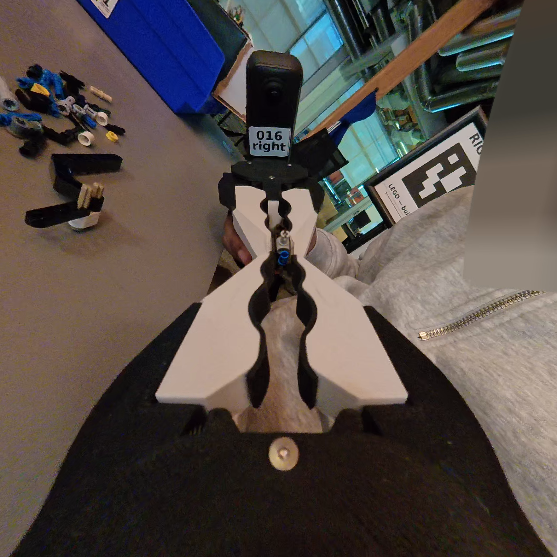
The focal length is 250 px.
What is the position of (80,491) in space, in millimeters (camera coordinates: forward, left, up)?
(49, 37, -40)

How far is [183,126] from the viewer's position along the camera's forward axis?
37.3 cm

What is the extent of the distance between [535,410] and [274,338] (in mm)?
160

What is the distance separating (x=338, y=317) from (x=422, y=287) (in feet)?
0.53

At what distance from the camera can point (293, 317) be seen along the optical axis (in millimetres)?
220

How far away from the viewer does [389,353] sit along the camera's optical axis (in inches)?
2.91

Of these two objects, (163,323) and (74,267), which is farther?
(163,323)

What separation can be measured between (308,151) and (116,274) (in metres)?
2.31

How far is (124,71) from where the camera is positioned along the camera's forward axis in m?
0.31

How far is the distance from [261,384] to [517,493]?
0.458ft

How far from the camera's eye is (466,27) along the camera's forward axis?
2057 mm

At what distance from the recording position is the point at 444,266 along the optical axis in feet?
0.71

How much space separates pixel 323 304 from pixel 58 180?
0.15 metres

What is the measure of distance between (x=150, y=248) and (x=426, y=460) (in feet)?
0.59

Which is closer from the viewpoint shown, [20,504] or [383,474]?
[383,474]

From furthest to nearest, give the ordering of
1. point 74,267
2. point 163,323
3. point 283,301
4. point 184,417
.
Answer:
point 283,301
point 163,323
point 74,267
point 184,417

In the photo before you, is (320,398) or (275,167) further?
(275,167)

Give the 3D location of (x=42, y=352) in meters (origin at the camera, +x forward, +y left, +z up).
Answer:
(0.099, 0.088, -0.028)

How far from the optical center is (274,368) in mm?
191

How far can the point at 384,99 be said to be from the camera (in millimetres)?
4439

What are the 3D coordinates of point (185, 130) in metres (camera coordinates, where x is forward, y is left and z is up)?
(0.366, 0.130, 0.208)

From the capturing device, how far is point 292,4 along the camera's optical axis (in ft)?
15.52

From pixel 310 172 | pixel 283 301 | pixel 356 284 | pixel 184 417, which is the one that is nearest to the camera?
pixel 184 417
